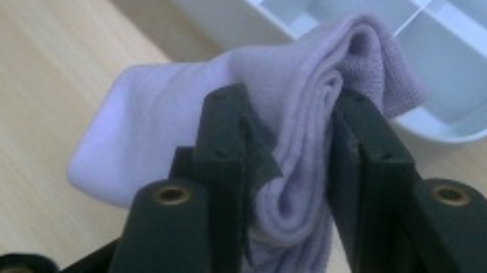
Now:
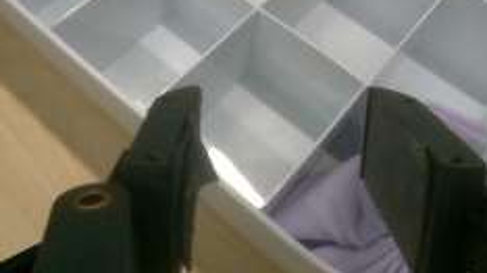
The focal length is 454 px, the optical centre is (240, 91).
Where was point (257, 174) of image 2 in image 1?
hidden
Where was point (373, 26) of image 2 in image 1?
out of view
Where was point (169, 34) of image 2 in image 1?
out of view
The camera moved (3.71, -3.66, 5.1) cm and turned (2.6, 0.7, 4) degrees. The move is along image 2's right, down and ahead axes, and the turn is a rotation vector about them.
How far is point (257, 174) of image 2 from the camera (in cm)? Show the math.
In image 1: hidden, so can't triangulate
Estimated depth ~ 23.0 cm
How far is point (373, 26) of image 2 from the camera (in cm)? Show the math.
In image 1: out of view, so can't triangulate
Estimated depth ~ 27.3 cm
